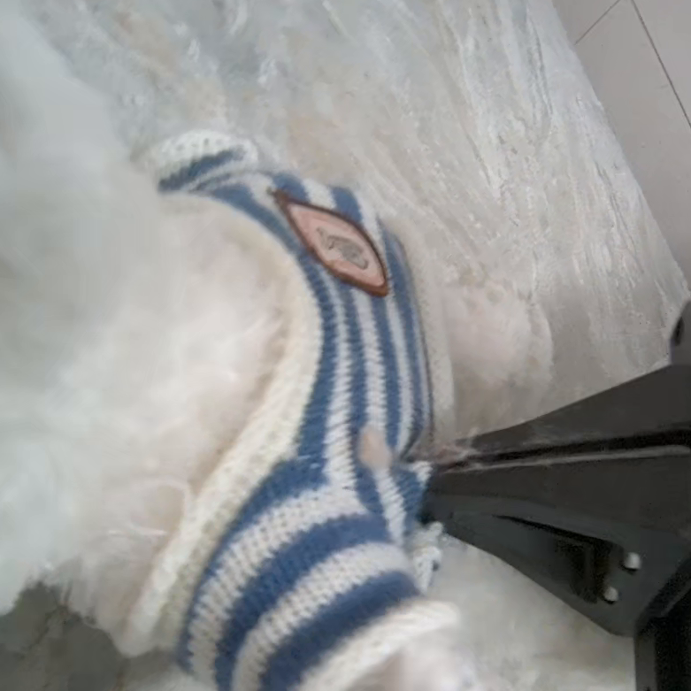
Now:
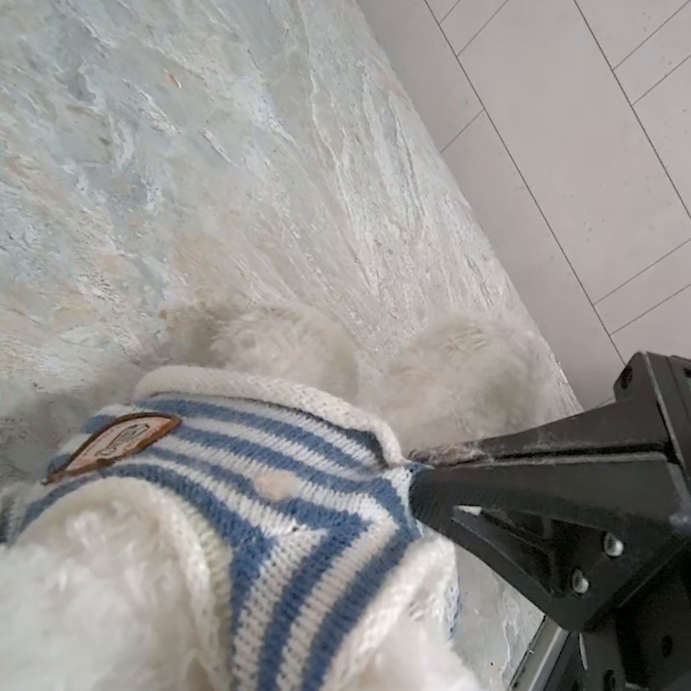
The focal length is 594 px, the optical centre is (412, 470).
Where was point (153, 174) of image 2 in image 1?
[267, 44]
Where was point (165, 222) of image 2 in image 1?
[279, 98]
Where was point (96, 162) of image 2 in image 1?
[209, 26]
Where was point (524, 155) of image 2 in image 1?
[670, 45]
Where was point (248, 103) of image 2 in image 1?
out of view
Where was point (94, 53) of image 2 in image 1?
out of view
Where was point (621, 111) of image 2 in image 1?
out of view
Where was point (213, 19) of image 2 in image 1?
out of view
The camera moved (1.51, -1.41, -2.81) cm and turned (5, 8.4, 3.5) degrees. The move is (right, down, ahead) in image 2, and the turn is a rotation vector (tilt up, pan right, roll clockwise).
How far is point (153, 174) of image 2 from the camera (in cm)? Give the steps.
Same point in image 1: (267, 44)
Lens distortion: small, but non-square pixels can throw off triangulation
Depth by eye ≈ 31.7 cm
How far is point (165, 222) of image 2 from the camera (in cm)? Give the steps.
Same point in image 1: (279, 98)
Lens distortion: small, but non-square pixels can throw off triangulation
Depth by eye ≈ 31.0 cm
